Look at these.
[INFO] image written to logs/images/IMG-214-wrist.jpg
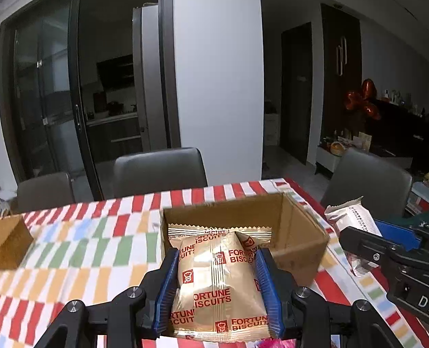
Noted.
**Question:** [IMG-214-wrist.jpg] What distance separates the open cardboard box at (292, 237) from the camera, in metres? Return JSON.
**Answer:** {"estimate_m": 0.367}

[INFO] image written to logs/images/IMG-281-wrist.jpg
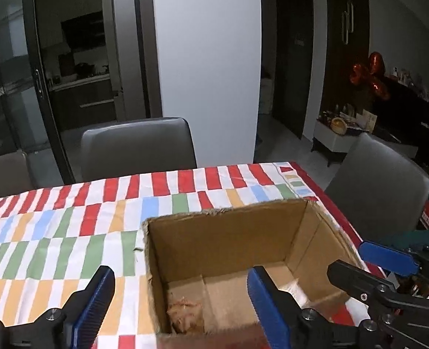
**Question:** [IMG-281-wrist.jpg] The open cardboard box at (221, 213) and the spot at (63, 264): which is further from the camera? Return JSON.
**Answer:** {"estimate": "spot at (63, 264)"}

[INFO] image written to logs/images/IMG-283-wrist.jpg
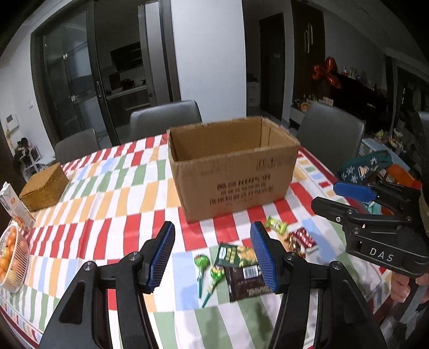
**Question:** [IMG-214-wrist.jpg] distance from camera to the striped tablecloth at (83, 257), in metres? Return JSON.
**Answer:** {"estimate_m": 0.424}

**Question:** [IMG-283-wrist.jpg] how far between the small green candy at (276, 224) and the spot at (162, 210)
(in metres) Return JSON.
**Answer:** {"estimate_m": 0.253}

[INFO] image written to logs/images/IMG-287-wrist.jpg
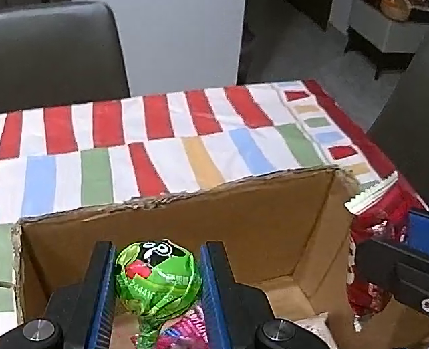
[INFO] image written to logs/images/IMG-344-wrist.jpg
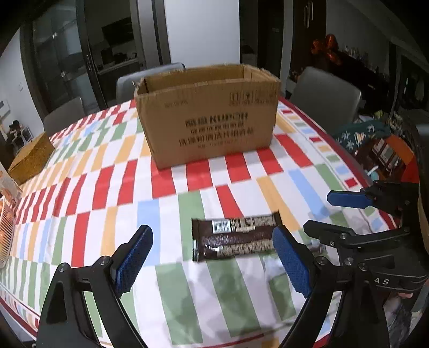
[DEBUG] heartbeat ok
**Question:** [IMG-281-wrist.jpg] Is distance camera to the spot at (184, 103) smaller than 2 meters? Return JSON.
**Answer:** {"estimate": true}

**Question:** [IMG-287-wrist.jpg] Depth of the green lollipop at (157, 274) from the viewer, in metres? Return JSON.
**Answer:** {"estimate_m": 0.109}

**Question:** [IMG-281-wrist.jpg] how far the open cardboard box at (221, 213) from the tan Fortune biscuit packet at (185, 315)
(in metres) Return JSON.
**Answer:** {"estimate_m": 0.137}

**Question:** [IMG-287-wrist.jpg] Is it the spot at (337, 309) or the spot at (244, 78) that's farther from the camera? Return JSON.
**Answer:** {"estimate": "spot at (244, 78)"}

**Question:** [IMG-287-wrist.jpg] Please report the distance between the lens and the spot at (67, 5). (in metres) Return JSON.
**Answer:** {"estimate_m": 0.636}

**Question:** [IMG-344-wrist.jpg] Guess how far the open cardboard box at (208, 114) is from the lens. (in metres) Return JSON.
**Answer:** {"estimate_m": 0.237}

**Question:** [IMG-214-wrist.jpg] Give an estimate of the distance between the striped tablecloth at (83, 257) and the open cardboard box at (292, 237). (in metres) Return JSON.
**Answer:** {"estimate_m": 0.491}

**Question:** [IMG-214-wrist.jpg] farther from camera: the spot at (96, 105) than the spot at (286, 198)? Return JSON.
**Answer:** {"estimate": true}

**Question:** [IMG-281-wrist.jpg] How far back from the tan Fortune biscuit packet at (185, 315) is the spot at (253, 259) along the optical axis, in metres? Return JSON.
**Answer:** {"estimate_m": 0.109}

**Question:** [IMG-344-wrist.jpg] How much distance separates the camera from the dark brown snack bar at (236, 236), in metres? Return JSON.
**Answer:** {"estimate_m": 0.201}

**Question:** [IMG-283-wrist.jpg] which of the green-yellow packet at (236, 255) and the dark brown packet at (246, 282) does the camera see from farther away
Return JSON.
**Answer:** {"estimate": "green-yellow packet"}

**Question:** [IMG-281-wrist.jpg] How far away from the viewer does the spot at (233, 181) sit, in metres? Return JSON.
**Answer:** {"estimate_m": 0.611}

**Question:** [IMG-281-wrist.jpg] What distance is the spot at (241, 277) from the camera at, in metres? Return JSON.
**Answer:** {"estimate_m": 0.350}

